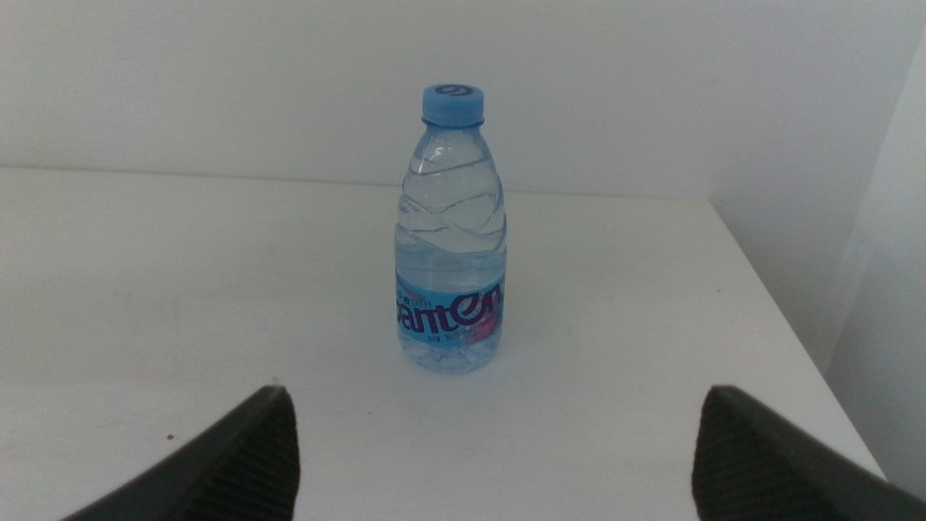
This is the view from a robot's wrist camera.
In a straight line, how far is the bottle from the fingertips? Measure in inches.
9 inches
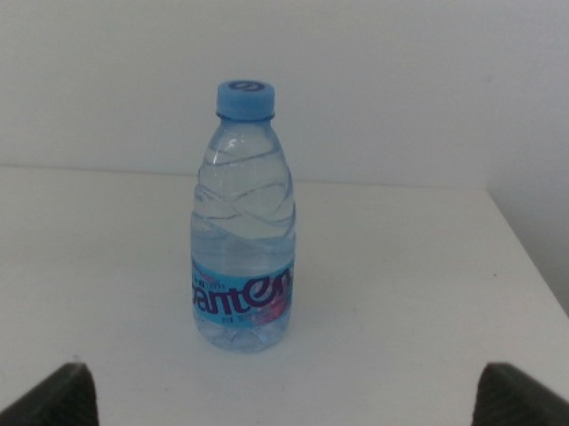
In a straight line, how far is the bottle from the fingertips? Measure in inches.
9 inches
